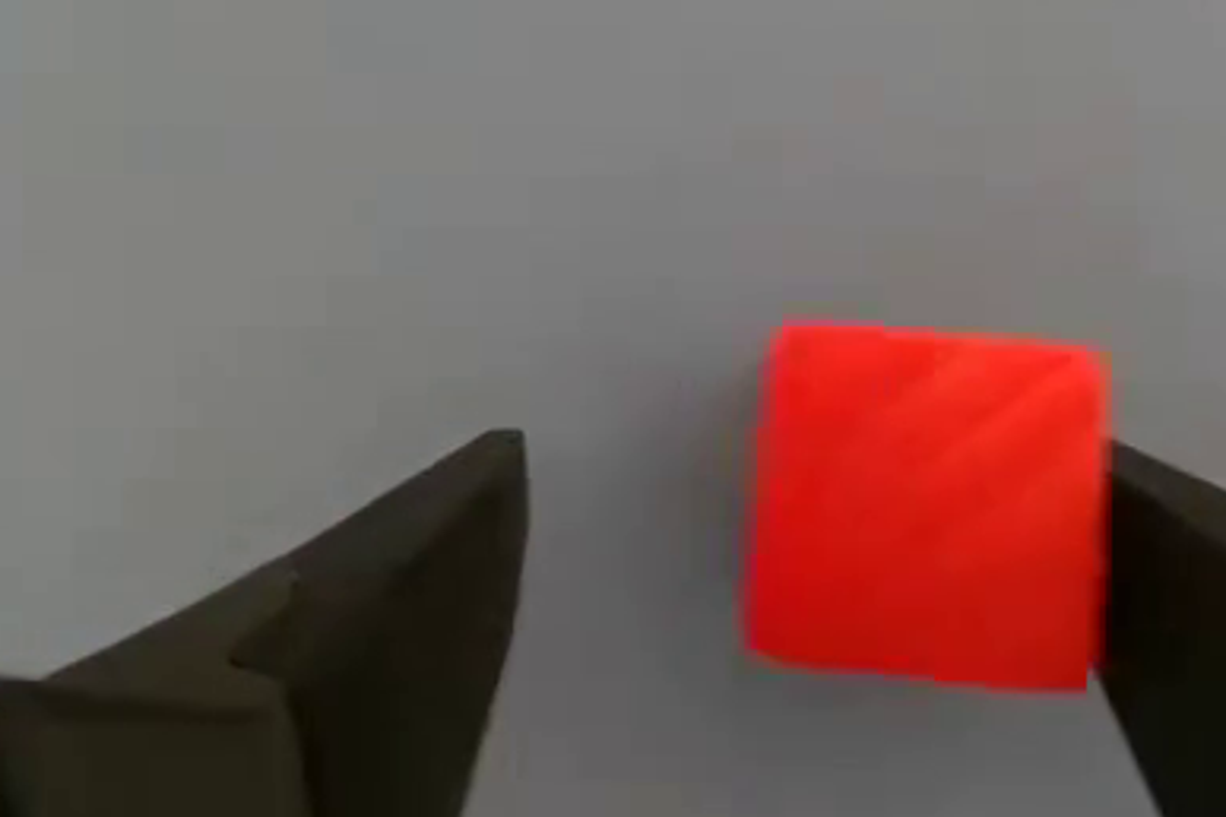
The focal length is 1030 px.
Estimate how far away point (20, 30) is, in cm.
12.6
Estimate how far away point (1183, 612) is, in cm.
8.0
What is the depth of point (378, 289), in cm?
11.8
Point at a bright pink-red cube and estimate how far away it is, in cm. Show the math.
Pixel: (929, 498)
Edge pixels: (754, 491), (1107, 523)
Apparent size = √((1107 - 754)² + (523 - 491)²) = 354 px
Actual size ≈ 2.8 cm
Depth = focal length · actual size / apparent size = 1030 · 2.8 / 354 = 8.1 cm
